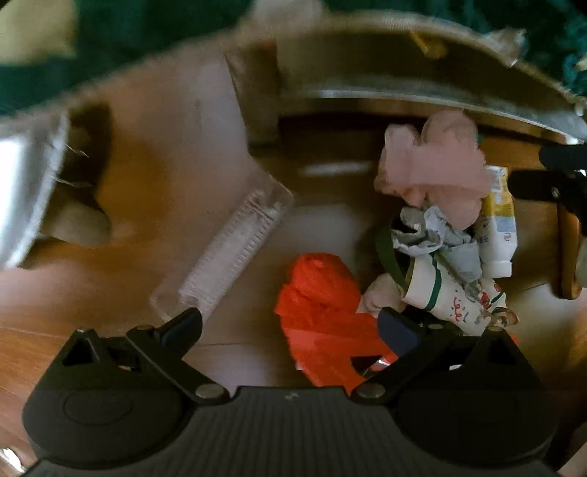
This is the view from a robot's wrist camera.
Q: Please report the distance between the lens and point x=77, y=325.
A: Maybe 27.4 centimetres.
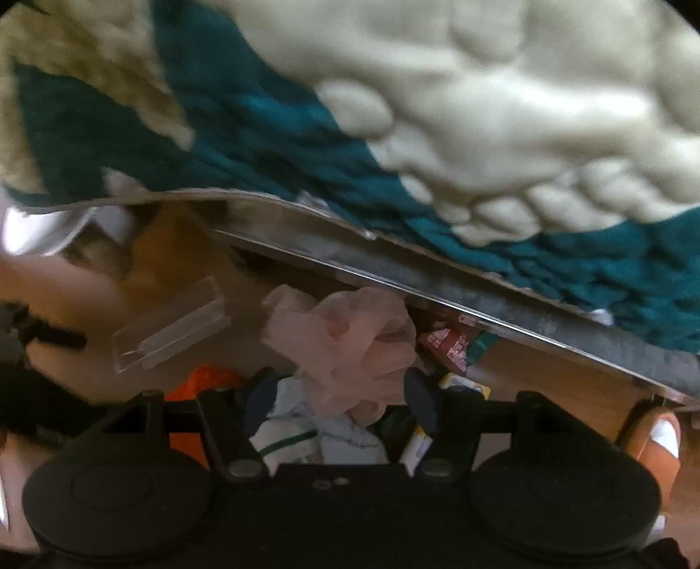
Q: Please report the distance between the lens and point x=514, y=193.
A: Maybe 6.6 centimetres.
